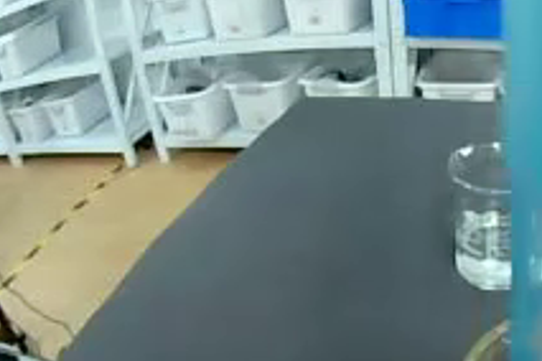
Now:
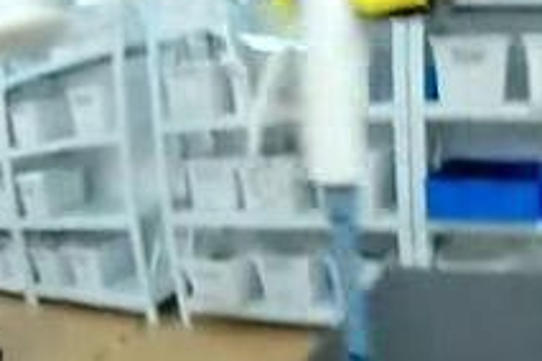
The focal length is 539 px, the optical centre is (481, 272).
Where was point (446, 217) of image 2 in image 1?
[427, 33]
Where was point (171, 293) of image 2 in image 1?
[146, 131]
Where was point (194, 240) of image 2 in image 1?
[169, 73]
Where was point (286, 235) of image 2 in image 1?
[260, 58]
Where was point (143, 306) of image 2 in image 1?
[120, 147]
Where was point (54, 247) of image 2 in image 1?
[32, 104]
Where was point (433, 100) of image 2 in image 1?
out of view
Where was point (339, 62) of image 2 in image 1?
moved
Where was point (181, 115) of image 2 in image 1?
out of view
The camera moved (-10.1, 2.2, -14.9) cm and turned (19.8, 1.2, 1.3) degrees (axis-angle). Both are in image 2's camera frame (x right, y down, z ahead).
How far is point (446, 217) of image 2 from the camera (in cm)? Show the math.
Same point in image 1: (427, 33)
Lens distortion: too large to triangulate
Depth ≈ 193.7 cm
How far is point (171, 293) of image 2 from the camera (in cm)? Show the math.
Same point in image 1: (146, 131)
Lens distortion: too large to triangulate
Depth ≈ 253.0 cm
